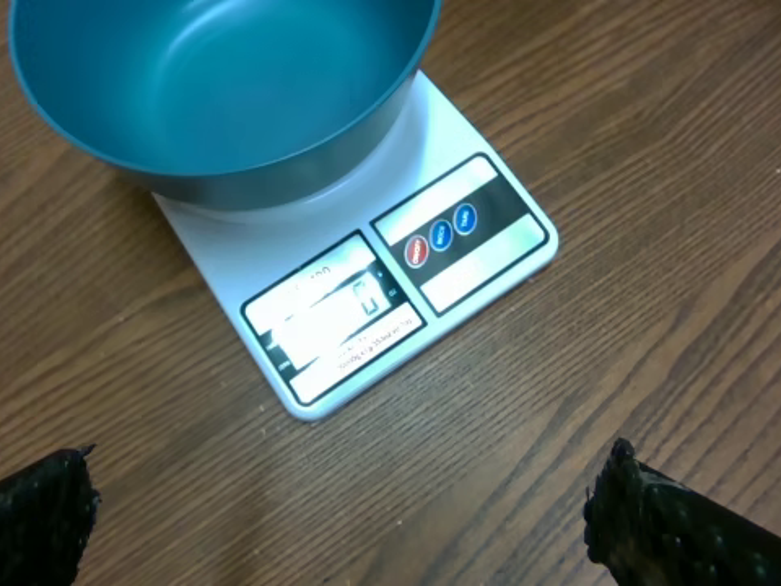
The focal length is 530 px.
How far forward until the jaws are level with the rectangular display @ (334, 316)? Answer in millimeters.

Estimated 143mm.

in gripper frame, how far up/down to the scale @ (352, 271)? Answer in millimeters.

The gripper should go 27mm down.

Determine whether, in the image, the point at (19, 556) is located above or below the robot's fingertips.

The point at (19, 556) appears below the robot's fingertips in the image.

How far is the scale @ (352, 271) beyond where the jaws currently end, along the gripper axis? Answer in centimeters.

Looks like 15.7cm.

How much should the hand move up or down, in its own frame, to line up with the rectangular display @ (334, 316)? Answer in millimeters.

It's 44mm down in the gripper's frame.

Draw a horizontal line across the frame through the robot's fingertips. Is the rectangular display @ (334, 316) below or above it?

In the frame, the rectangular display @ (334, 316) is above the robot's fingertips.

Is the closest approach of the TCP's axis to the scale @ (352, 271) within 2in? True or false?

True

